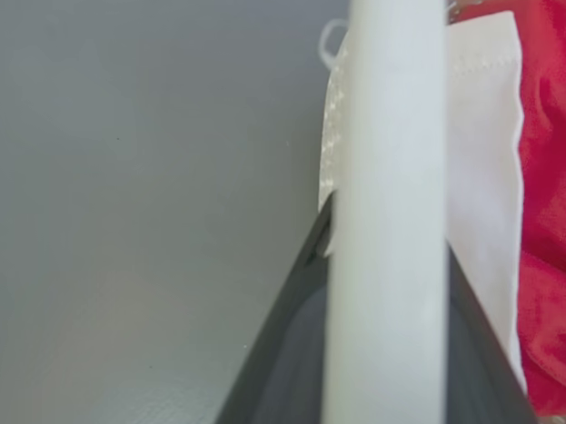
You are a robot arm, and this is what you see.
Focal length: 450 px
Q1. distance camera point x=186, y=93
(A) 35.7 cm
(B) 19.7 cm
(C) 64.8 cm
A1. (B)

Q2. What distance separates point x=556, y=170 from the camera?
(A) 10.6 cm
(B) 19.3 cm
A2. (A)

Q3. Which is farther away in this picture, point x=168, y=13 or point x=551, y=235?
(A) point x=551, y=235
(B) point x=168, y=13
A3. (B)

Q4. Distance from camera: which is greater, point x=147, y=157 or point x=559, y=316?
(A) point x=559, y=316
(B) point x=147, y=157
A4. (B)

Q5. Point x=176, y=88 is less than 44 cm from camera, true?
(A) Yes
(B) No
A5. (A)

